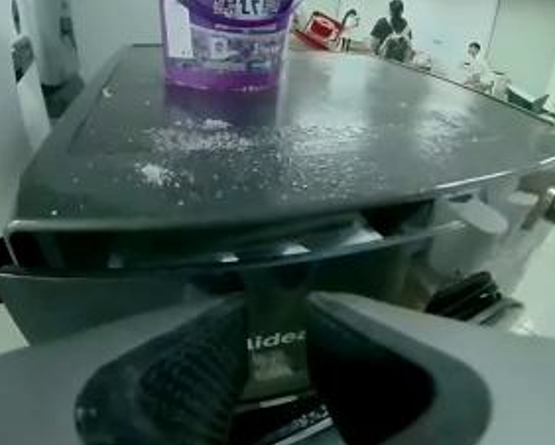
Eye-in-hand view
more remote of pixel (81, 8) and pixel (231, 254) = Pixel (81, 8)
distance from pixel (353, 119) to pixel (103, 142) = 201mm
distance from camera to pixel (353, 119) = 246mm
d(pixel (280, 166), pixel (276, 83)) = 190mm
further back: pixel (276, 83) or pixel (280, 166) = Pixel (276, 83)
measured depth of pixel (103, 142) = 163mm
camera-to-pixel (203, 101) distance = 244mm
